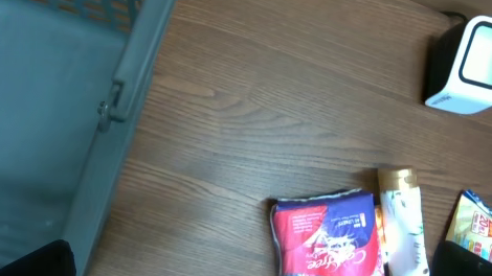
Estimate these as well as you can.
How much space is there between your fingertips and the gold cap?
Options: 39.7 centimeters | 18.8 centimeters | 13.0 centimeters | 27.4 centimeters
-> 39.7 centimeters
